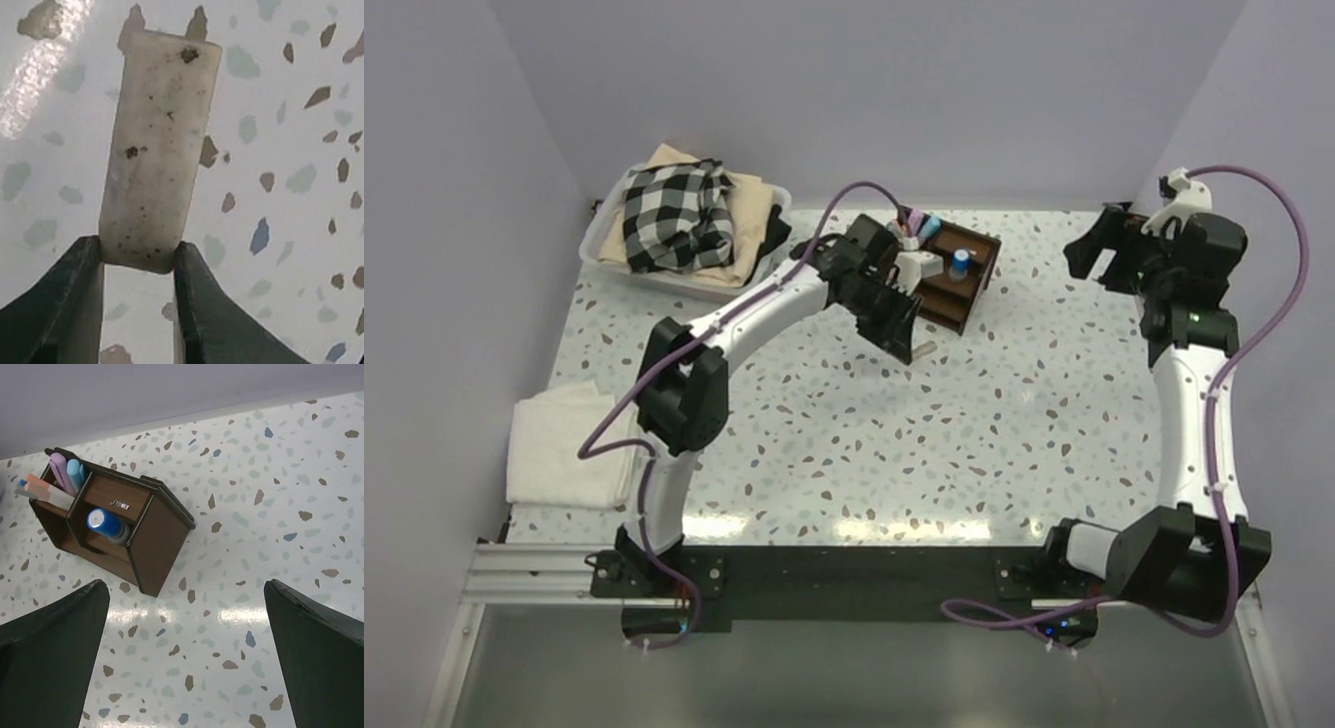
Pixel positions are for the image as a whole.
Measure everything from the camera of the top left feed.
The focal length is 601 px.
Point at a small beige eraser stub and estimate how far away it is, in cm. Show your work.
Location: (157, 148)
Edge pixels: (132, 266), (175, 35)
Size in the image = √((175 − 132)² + (266 − 35)²) = 235 px
Actual size ≈ 5.4 cm
Depth = focal length × actual size / size in the image = 601 × 5.4 / 235 = 13.8 cm
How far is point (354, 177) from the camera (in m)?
0.334
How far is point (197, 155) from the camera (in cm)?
13.5
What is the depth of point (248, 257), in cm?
31.2
